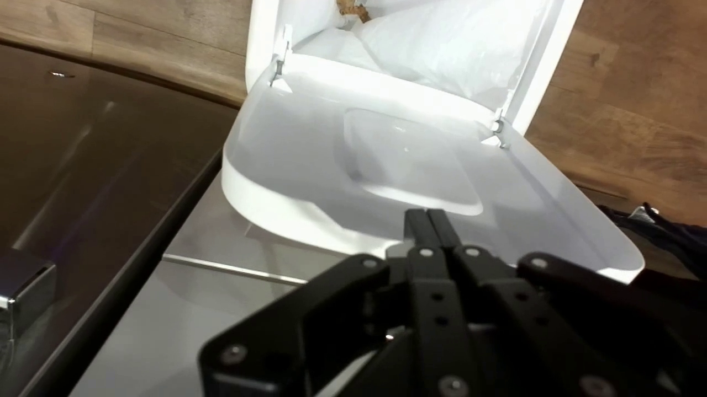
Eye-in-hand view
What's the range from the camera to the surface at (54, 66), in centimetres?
Around 73.2 centimetres.

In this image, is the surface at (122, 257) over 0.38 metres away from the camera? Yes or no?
no

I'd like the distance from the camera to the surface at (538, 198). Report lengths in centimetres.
The camera is 34.9 centimetres from the surface at (538, 198).

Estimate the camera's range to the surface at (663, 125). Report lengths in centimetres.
Somewhere near 111.9 centimetres.

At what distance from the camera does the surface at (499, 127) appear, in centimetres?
Somewhere near 45.3 centimetres.

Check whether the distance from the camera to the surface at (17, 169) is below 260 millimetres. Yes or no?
no

